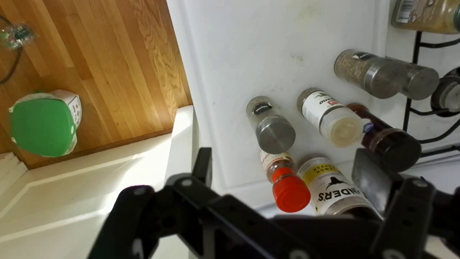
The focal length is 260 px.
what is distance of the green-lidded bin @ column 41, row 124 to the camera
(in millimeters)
I'd say 1115 mm.
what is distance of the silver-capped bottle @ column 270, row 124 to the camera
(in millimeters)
I'd say 304 mm.
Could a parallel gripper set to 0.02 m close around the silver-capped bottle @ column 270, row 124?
no
